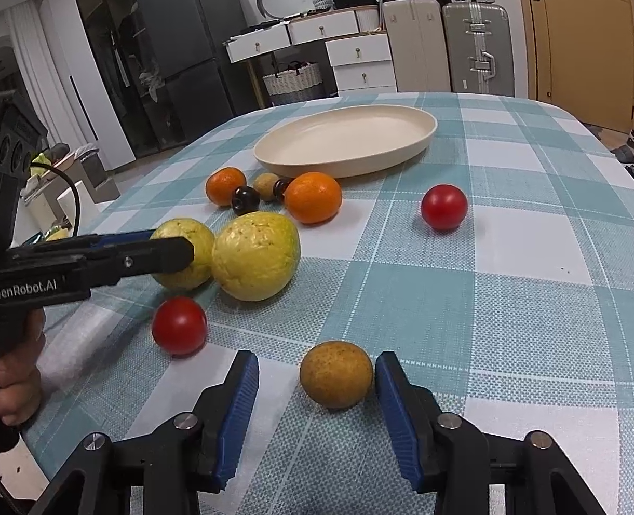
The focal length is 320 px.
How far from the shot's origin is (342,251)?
0.667 feet

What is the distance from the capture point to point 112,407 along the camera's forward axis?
0.141m

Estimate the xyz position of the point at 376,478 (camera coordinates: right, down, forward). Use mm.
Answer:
(23, 82, 97)

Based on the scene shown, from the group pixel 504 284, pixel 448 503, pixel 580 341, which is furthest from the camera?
pixel 504 284

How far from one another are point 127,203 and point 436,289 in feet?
1.436

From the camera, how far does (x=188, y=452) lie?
0.204 feet

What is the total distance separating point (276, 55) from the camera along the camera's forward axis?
1857 mm

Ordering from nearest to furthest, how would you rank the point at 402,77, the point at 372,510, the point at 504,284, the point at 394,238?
the point at 372,510
the point at 504,284
the point at 394,238
the point at 402,77

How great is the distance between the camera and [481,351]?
0.417ft

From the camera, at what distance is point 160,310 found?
155 millimetres

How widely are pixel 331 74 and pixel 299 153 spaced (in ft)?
5.815

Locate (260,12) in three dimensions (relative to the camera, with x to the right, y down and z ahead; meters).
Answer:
(-0.392, -1.774, 1.757)

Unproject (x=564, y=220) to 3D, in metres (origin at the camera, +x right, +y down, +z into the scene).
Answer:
(0.180, -0.031, 0.180)

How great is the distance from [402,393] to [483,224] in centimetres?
15.6

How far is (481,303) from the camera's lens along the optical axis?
0.484 ft

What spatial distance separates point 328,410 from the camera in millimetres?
123

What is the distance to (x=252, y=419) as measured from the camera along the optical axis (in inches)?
4.98

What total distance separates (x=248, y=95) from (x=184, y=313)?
220.7 centimetres

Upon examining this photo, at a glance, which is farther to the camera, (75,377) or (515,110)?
(515,110)

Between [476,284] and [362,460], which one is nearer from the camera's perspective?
[362,460]

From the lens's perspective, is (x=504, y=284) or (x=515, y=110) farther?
(x=515, y=110)

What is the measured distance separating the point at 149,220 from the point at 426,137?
1.007 ft

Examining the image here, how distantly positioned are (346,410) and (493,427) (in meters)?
0.062
